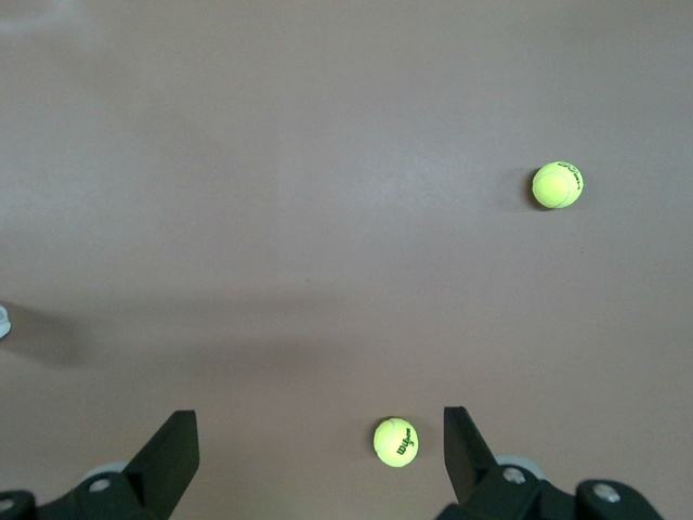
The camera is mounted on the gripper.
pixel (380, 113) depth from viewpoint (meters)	0.629
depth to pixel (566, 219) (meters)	0.646
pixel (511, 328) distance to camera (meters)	0.662
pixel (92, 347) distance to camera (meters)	0.660
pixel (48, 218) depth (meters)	0.639
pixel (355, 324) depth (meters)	0.660
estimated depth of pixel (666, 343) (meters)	0.664
